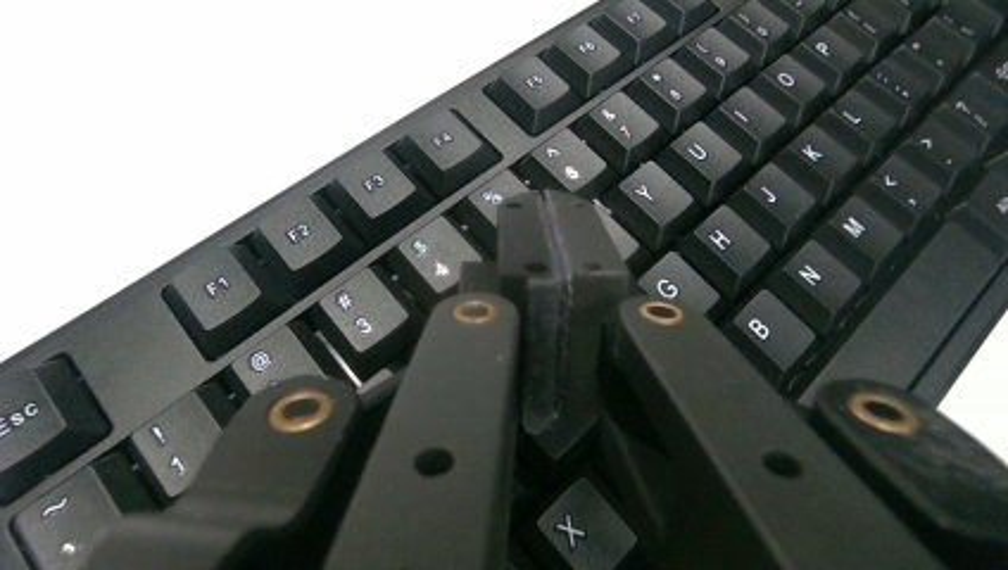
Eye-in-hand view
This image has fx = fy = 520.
The key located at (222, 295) is fixed in place; which horizontal direction should the keyboard located at (719, 165) be shifted to reach it?
left
On the screen, which way vertically is the key from the keyboard located at (719, 165)? Up or down?
down
Would you say the key is wider than 40 millimeters?
nope
